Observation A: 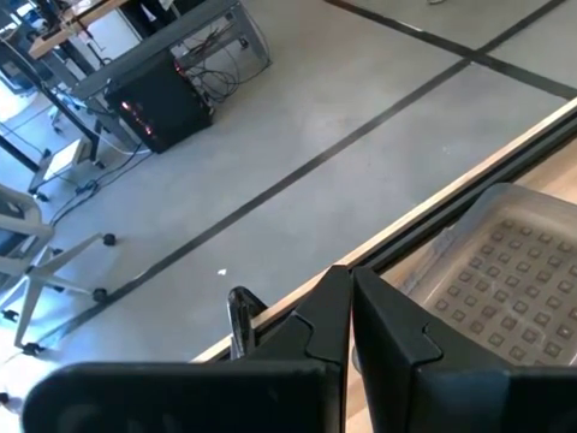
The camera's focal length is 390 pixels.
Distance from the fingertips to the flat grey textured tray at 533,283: 268mm.
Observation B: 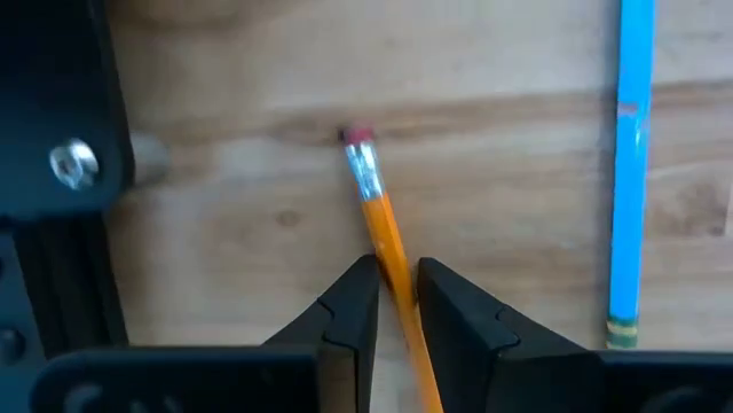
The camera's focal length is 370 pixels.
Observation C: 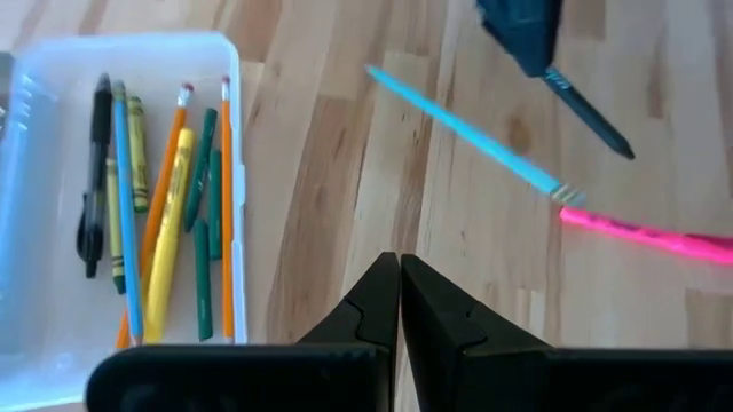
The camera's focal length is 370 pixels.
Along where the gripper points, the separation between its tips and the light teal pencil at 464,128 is 180mm.
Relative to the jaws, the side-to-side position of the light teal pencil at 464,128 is 59mm to the right.
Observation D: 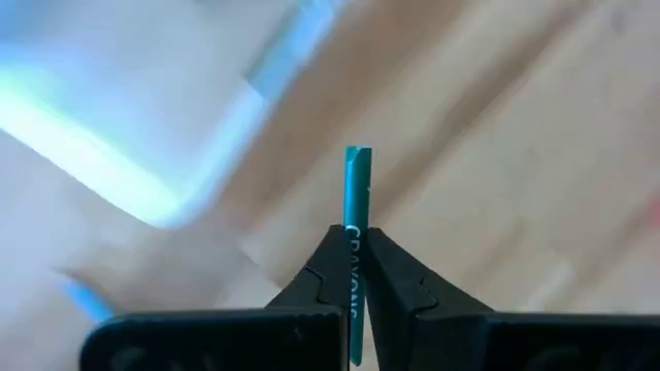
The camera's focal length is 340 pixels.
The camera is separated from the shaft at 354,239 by 96mm.
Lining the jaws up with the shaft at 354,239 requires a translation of 4mm to the left and 9mm up.
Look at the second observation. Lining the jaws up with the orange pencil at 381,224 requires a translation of 7mm to the left and 17mm up.
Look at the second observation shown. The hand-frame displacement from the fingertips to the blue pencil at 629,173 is 59mm to the right, 31mm up and 1mm back.
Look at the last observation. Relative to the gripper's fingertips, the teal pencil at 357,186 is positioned 3mm to the left, 23mm up and 6mm back.
